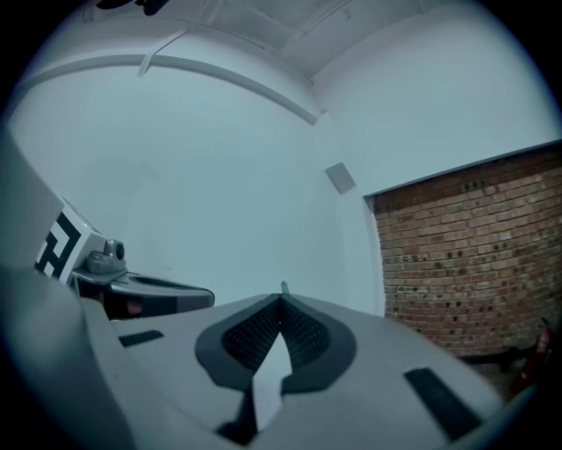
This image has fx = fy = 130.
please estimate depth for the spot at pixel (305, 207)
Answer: About 0.686 m
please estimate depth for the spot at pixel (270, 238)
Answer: About 0.529 m
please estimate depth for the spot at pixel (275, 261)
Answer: About 0.522 m
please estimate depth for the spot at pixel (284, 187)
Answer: About 0.625 m
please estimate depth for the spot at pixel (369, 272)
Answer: About 0.770 m
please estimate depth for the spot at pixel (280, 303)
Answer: About 0.098 m
